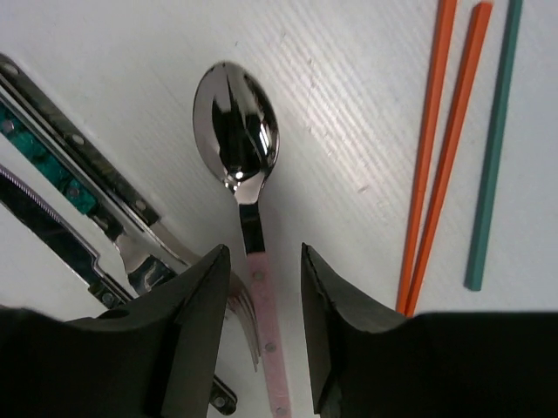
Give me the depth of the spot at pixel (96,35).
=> 172mm
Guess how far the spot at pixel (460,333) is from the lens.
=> 33mm
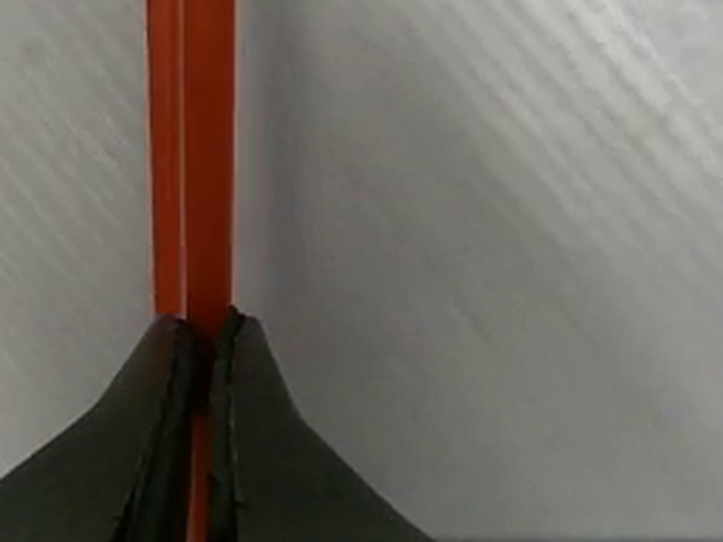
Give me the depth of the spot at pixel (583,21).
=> 192mm
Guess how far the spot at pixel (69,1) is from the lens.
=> 197mm
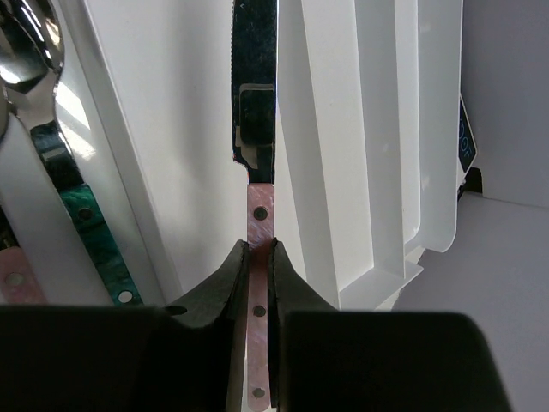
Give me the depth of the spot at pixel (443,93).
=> 282mm
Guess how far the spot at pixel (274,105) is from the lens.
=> 115mm
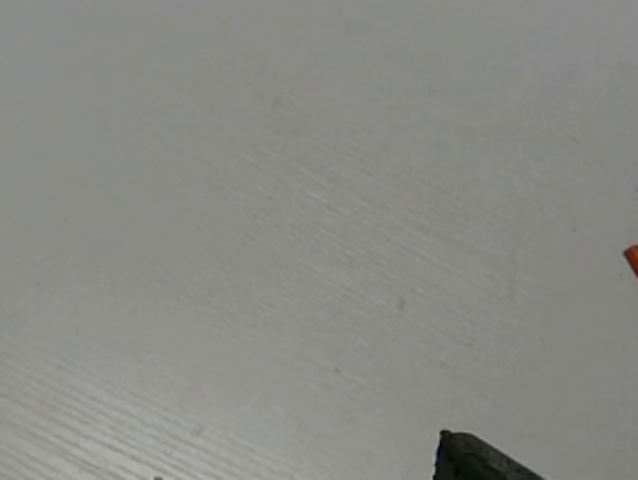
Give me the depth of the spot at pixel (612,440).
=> 453mm
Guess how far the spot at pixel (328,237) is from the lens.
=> 454mm
